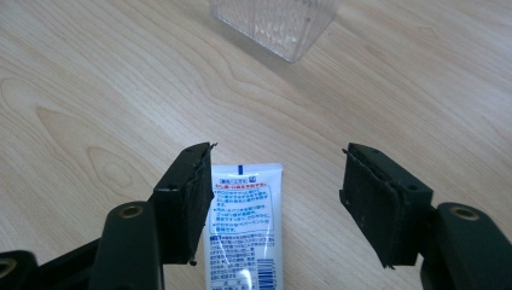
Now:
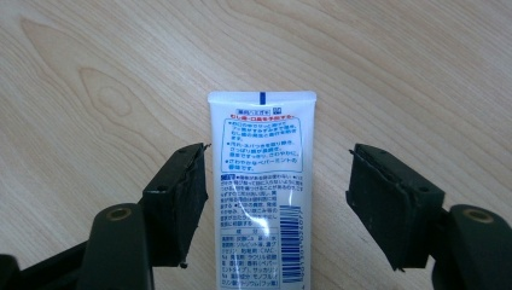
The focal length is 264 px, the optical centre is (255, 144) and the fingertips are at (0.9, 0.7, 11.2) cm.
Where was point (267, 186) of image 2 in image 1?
[246, 244]
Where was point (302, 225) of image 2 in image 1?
[275, 274]
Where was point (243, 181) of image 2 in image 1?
[227, 241]
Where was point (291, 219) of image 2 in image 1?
[266, 270]
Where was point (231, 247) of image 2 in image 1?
out of view
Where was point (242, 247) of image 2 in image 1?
out of view
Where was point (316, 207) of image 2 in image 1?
[287, 256]
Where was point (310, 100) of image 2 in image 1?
[278, 170]
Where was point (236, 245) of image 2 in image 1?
out of view
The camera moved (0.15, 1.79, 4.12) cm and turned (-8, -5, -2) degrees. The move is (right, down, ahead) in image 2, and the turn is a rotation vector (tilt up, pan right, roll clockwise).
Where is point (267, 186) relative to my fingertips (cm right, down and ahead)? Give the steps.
Same point in image 1: (246, 244)
Lens distortion: small
Corrected for the turn = (246, 244) rotated by (8, 5, 2) degrees = (266, 204)
Parallax in y = 204 - 186 = 18 px
Pixels from centre = 204 - 144 = 60 px
Depth = (focal length * move down - pixels from centre * move ahead) / parallax = (264 * 1.79 - 60 * 4.12) / 18 = (472.56 - 247.2) / 18 = 225.36 / 18 = 12.5 cm
Right of the camera = (x - centre x) * depth / focal length = (267 - 255) * 12.5 / 264 = 0.6 cm
Down from the camera = (y - centre y) * depth / focal length = (186 - 144) * 12.5 / 264 = 2.0 cm
Offset = (right, down, depth) - fingertips = (0.6, 2.0, 12.5) - (0.9, 0.7, 11.2) = (-0.3, 1.3, 1.3) cm
Between the fingers? maybe
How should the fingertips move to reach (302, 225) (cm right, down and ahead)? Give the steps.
Same point in image 1: (275, 274)
Lens distortion: small
Corrected for the turn = (275, 274) rotated by (8, 5, 2) degrees = (293, 233)
Parallax in x = 293 - 302 = -9 px, too small to triangulate
Estimated depth: about 12.3 cm
Right of the camera = (x - centre x) * depth / focal length = (302 - 255) * 12.3 / 264 = 2.2 cm
Down from the camera = (y - centre y) * depth / focal length = (225 - 144) * 12.3 / 264 = 3.8 cm
Offset = (right, down, depth) - fingertips = (2.2, 3.8, 12.3) - (0.9, 0.7, 11.2) = (1.3, 3.1, 1.1) cm
Between the fingers? no
